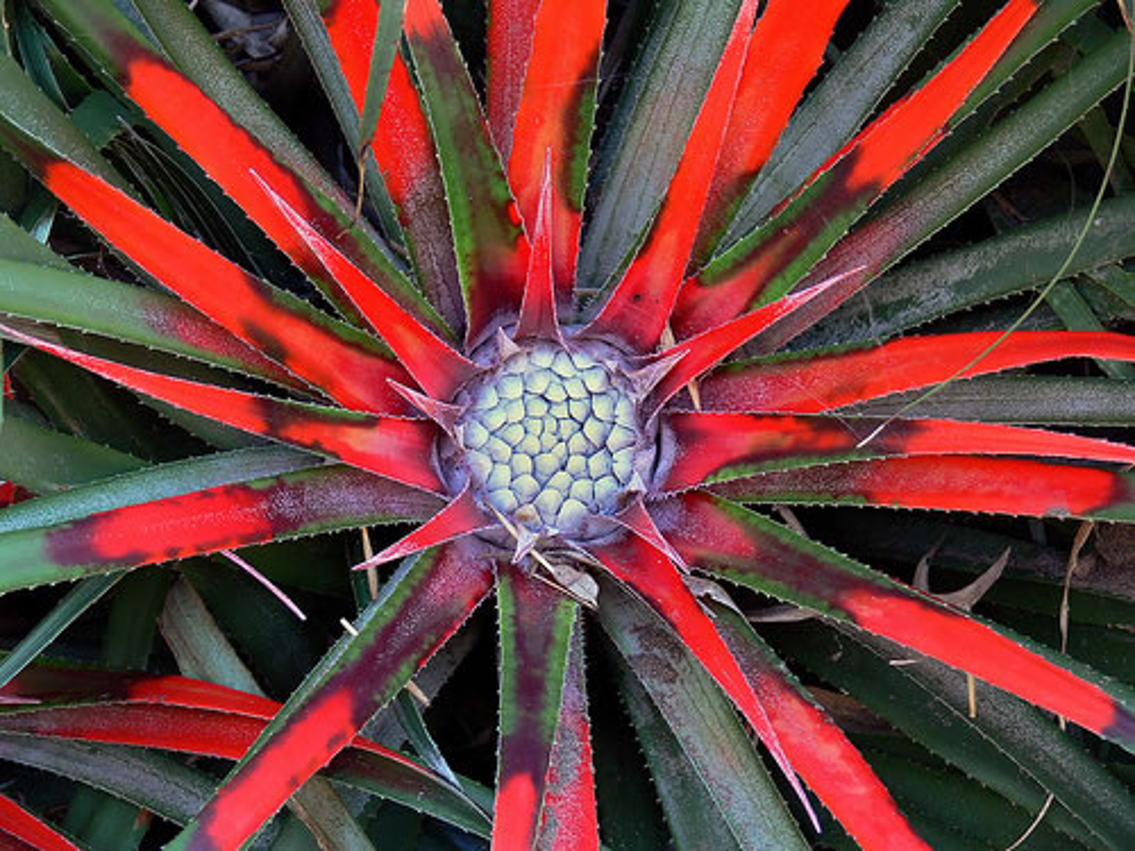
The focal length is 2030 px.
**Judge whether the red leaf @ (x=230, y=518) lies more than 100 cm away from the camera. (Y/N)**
N

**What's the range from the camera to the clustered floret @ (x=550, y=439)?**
51.8 cm

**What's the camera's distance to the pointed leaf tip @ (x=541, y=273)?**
50.5 cm

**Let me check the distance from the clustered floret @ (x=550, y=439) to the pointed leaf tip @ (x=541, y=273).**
4.4 cm

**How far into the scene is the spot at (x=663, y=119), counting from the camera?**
56.0 cm

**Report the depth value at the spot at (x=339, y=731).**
49.6 cm

